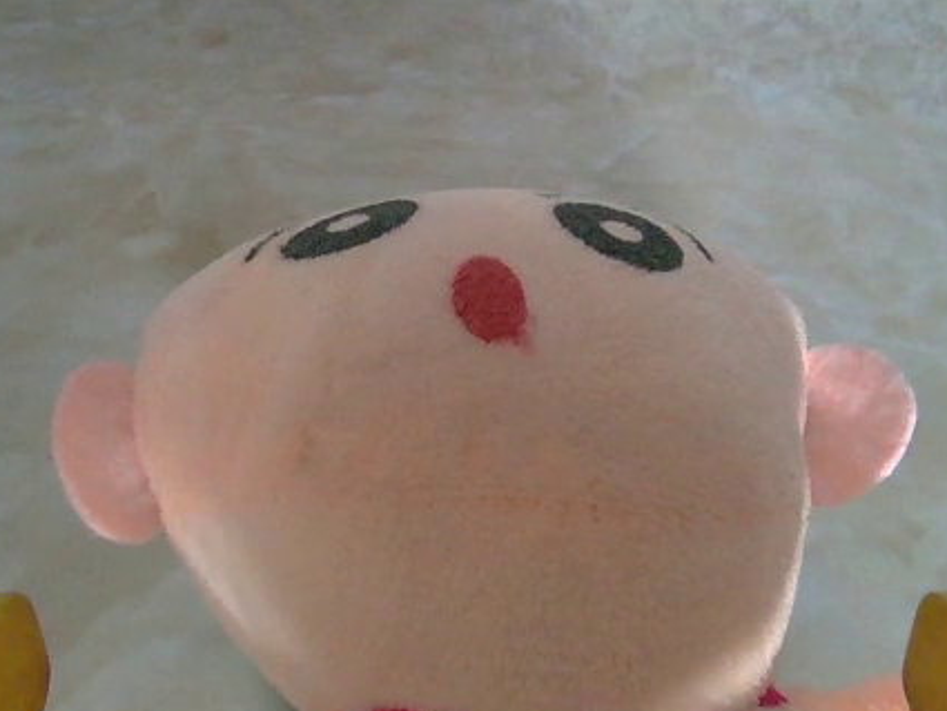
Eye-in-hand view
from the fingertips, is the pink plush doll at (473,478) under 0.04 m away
yes
